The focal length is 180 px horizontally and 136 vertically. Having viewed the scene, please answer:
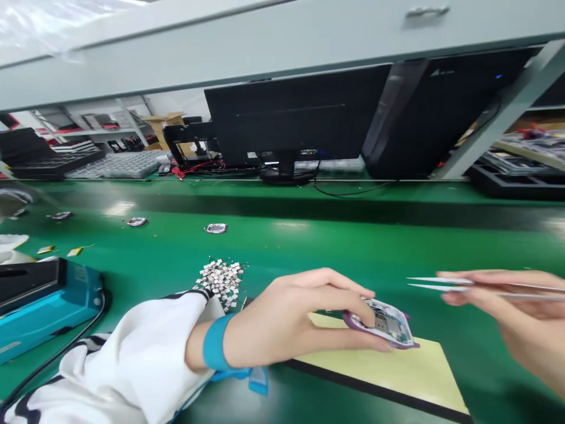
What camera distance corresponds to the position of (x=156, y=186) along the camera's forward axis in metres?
0.734

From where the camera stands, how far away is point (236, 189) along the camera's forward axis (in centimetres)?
68.1

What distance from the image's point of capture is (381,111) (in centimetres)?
61.4

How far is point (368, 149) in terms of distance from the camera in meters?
0.692

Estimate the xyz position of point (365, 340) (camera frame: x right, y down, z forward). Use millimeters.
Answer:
(56, 117, 135)

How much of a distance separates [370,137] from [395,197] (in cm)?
28.7

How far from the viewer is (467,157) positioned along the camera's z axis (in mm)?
599

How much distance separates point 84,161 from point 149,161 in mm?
474

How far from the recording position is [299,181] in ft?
2.124

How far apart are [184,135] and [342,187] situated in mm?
604

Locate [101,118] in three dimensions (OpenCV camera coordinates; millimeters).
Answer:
(-2497, -1725, 2142)

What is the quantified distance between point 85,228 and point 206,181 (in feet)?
1.419

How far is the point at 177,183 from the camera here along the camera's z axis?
2.314 feet

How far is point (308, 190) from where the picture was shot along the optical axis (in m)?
0.617

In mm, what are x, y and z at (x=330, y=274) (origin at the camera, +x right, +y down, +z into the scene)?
(40, 72, 166)

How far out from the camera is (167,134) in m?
0.611

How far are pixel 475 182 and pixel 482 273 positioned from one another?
0.627 meters
